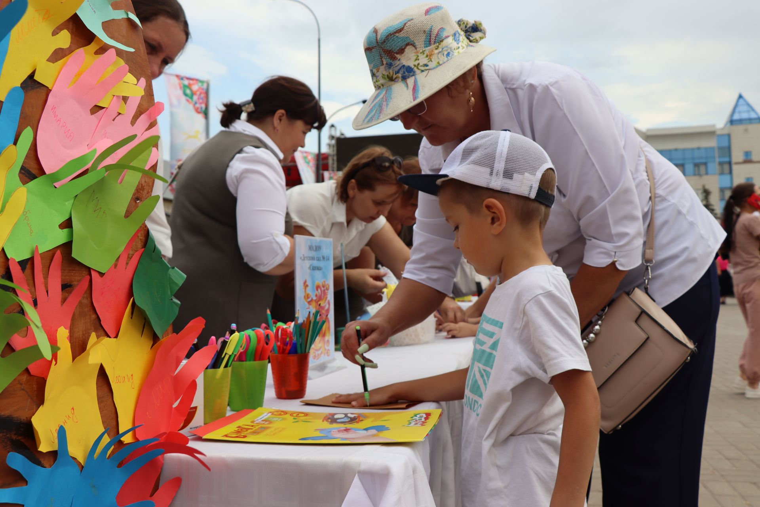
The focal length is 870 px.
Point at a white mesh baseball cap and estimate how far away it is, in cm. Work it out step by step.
Location: (493, 166)
Opposite edges: (398, 178), (551, 165)
Size in the image = √((551 − 398)² + (178 − 165)²) = 154 px
Actual size ≈ 25.0 cm
Distance = focal length × actual size ÷ size in the image = 870 × 25.0 ÷ 154 = 141.2 cm
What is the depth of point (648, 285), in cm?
164.9
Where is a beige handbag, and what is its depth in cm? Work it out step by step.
Location: (634, 347)
Opposite edges: (620, 427), (647, 160)
Size in the image = √((647 − 620)² + (427 − 160)²) = 268 px
Actual size ≈ 49.0 cm
Distance = focal length × actual size ÷ size in the image = 870 × 49.0 ÷ 268 = 159.1 cm
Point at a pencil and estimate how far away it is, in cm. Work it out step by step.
Location: (363, 369)
Opposite edges: (357, 325), (368, 406)
Size in the image = √((368 − 357)² + (406 − 325)²) = 82 px
Actual size ≈ 14.3 cm
Distance = focal length × actual size ÷ size in the image = 870 × 14.3 ÷ 82 = 151.7 cm
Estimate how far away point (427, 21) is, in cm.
160.4
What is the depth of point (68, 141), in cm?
108.7
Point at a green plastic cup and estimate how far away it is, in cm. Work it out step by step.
Location: (215, 393)
Opposite edges: (211, 422), (219, 368)
Size in the image = √((219 − 211)² + (422 − 368)²) = 55 px
Actual size ≈ 8.6 cm
Distance = focal length × actual size ÷ size in the image = 870 × 8.6 ÷ 55 = 136.0 cm
